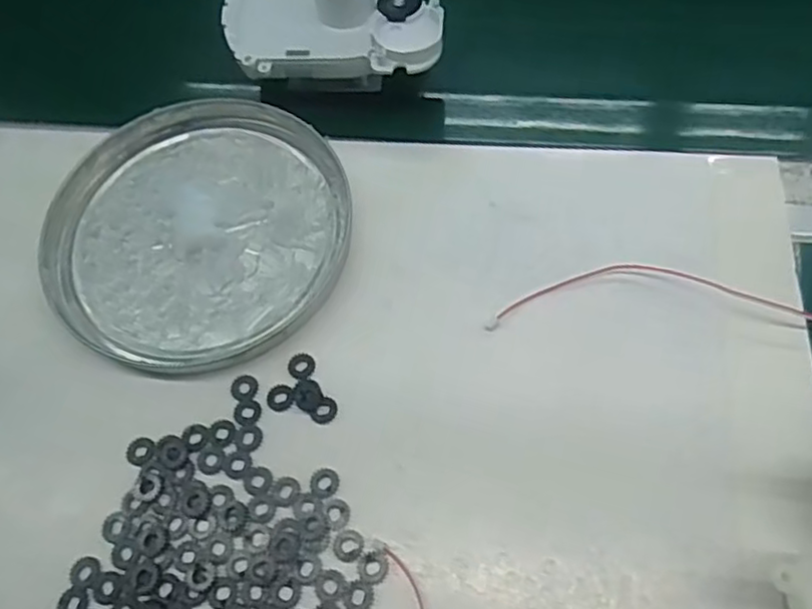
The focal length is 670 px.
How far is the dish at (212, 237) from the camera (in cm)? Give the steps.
Edges: (39, 235), (351, 235)
True size ≈ 13.6 cm
Size in pixels = 351 - 39 = 312 px
Distance = focal length * true size / size in pixels = 670 * 13.6 / 312 = 29.2 cm
